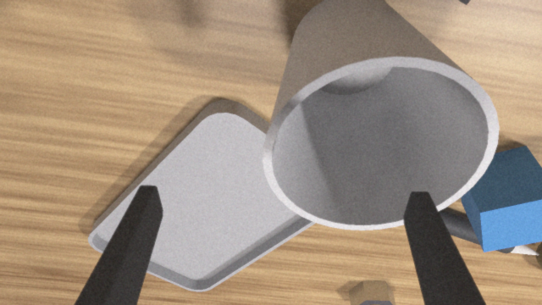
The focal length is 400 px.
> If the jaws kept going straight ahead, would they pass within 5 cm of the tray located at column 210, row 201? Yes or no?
no
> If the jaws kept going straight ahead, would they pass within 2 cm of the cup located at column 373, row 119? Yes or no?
no
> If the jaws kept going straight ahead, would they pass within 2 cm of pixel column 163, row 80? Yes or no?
no
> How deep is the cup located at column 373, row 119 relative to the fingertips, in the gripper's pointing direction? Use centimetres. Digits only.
6
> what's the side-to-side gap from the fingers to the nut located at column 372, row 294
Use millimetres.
73 to the right
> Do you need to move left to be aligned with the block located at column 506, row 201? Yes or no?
no
